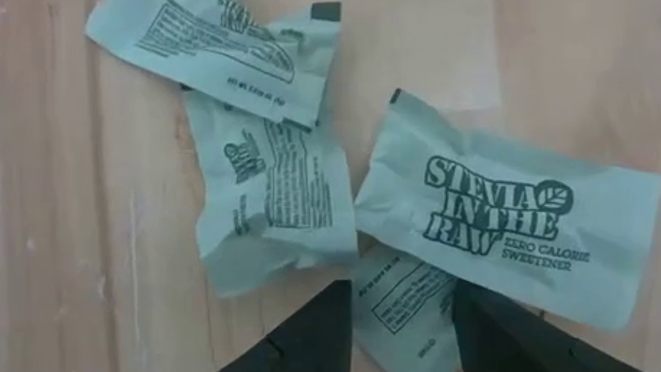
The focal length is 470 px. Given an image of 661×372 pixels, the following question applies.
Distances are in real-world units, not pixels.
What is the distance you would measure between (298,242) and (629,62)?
0.09 m

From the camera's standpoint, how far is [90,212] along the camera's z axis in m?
0.12

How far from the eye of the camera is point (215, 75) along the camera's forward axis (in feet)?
0.36

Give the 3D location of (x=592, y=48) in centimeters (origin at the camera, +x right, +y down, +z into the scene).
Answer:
(6.6, -3.5, 11.6)

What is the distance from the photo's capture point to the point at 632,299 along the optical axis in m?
0.10

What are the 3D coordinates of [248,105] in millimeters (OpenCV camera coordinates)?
(-18, -18, 109)

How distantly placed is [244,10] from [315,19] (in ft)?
0.06

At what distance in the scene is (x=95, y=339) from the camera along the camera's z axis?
11.7cm

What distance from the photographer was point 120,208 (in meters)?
0.12

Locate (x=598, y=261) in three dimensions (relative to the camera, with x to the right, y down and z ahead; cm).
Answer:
(6.3, 1.8, 10.5)

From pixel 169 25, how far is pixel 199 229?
1.97 inches

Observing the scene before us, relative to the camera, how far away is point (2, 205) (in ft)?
0.39

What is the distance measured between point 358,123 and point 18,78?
0.274ft

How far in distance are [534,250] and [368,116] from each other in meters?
0.05

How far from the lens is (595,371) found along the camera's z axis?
0.06m

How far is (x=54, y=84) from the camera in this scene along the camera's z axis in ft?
0.39

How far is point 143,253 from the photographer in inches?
4.66

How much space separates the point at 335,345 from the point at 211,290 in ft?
0.16
